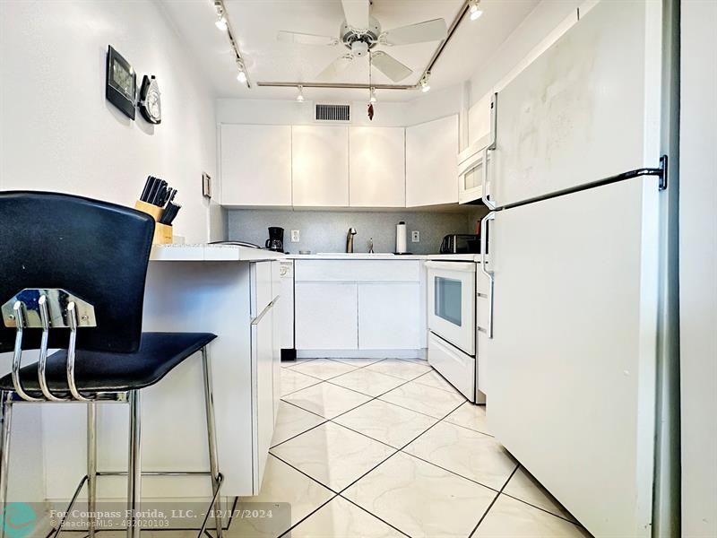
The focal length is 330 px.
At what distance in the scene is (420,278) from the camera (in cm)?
287

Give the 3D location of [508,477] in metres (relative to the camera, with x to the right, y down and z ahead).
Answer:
(0.60, 0.83, 1.34)

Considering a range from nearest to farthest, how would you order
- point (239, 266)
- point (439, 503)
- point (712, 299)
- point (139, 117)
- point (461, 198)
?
point (712, 299)
point (239, 266)
point (439, 503)
point (139, 117)
point (461, 198)

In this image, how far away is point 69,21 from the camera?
46.7 inches

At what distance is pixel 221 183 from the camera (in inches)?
119

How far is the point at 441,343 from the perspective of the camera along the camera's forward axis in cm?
249

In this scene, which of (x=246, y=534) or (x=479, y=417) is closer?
(x=246, y=534)

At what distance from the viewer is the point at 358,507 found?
1.16 m

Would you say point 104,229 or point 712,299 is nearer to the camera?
point 104,229

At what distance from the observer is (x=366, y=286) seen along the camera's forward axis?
2.87 meters

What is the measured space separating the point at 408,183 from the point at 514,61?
1.22 meters

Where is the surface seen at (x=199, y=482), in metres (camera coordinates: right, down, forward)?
(-0.49, 0.66, 1.04)

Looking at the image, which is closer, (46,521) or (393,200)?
(46,521)

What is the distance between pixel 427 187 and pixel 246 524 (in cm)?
265

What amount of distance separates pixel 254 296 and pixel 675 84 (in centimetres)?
124

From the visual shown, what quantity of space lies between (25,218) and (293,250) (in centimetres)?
284

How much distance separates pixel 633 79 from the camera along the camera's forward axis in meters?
0.84

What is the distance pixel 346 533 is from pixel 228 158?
2.92m

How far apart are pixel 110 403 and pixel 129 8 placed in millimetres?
1782

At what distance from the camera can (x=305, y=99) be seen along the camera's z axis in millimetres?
3014

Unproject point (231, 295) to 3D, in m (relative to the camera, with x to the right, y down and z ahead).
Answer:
(-0.39, 0.08, 1.02)

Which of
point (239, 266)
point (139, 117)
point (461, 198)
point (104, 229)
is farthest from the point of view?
point (461, 198)

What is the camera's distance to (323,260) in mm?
2855
